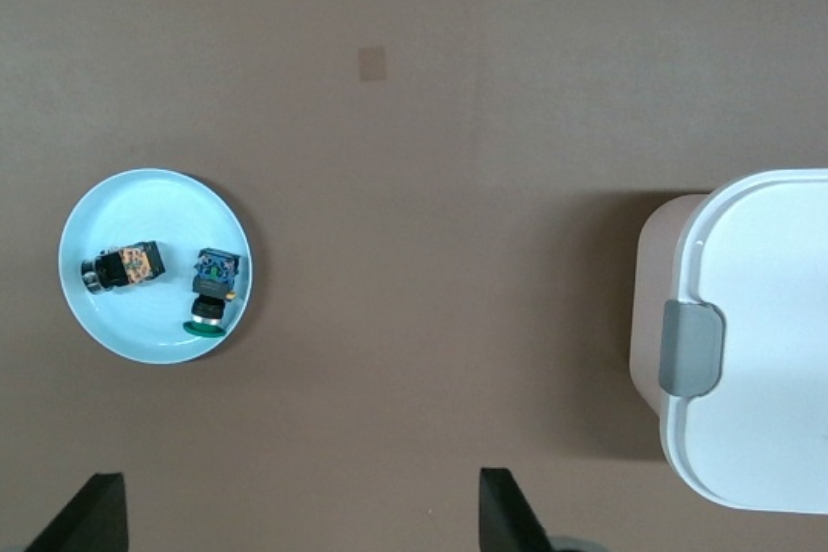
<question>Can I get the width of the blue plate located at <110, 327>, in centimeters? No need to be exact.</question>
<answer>19cm</answer>
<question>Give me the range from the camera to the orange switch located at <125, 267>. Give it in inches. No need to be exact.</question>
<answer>21in</answer>
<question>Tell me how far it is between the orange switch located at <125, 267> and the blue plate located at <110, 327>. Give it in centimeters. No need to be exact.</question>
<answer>7cm</answer>
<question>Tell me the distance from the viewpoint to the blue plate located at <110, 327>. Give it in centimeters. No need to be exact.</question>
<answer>58cm</answer>
